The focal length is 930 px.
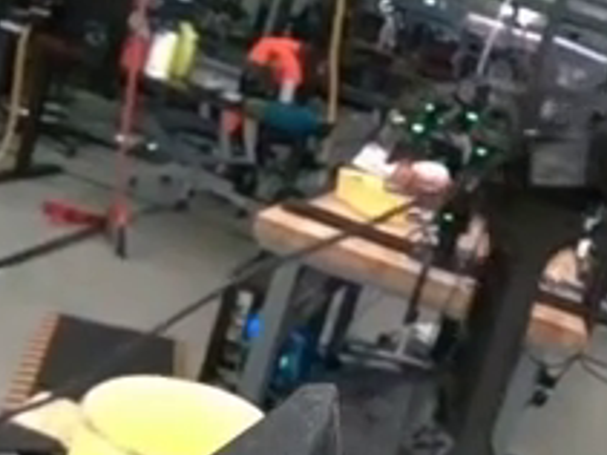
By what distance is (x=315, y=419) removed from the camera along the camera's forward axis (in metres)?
0.09

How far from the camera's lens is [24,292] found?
388.2cm

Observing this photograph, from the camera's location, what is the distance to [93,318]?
3799 millimetres

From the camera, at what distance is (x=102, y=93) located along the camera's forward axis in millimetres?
5522

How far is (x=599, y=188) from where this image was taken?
0.64 meters

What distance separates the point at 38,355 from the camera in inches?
131.96

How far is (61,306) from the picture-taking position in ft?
12.61

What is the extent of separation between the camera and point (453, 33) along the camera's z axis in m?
5.30

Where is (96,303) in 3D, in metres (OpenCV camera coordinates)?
(-0.847, 0.321, 3.980)

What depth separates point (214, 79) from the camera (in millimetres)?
5403

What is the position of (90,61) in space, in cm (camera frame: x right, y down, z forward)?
(-118.1, -92.7, 545.6)

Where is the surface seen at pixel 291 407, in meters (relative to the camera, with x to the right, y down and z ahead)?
(-0.001, 0.019, 0.098)
